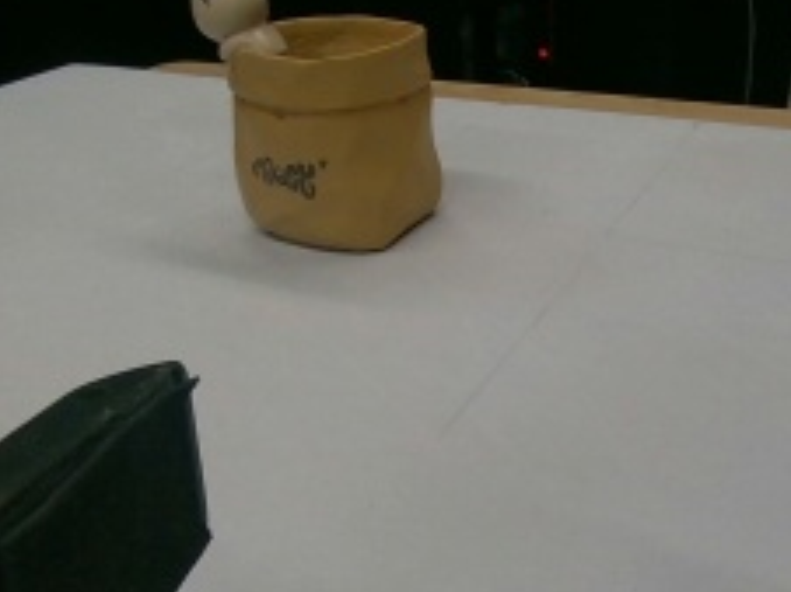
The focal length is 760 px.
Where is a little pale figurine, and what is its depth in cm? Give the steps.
Position in the image: (229, 1)
Endpoints: (198, 21), (265, 0)
Apparent size = √((265 - 198)² + (21 - 0)²) = 70 px
True size ≈ 2.5 cm
Distance from the camera = focal length · true size / apparent size = 760 · 2.5 / 70 = 27.1 cm
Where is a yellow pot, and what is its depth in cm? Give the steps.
Position in the image: (334, 99)
Endpoints: (237, 142), (429, 127)
Apparent size = √((429 - 237)² + (142 - 127)²) = 193 px
True size ≈ 7.5 cm
Distance from the camera = focal length · true size / apparent size = 760 · 7.5 / 193 = 29.5 cm
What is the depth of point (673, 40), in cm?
159.2
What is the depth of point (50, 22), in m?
1.257
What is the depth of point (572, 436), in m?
0.210
